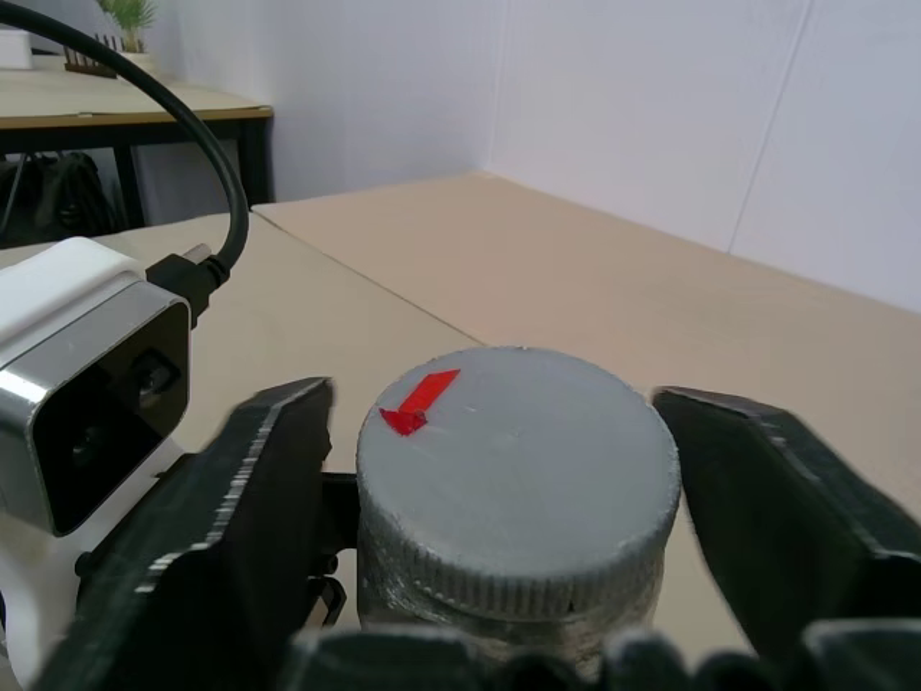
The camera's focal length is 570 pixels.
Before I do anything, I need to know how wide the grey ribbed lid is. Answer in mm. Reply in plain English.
Approximately 43 mm.
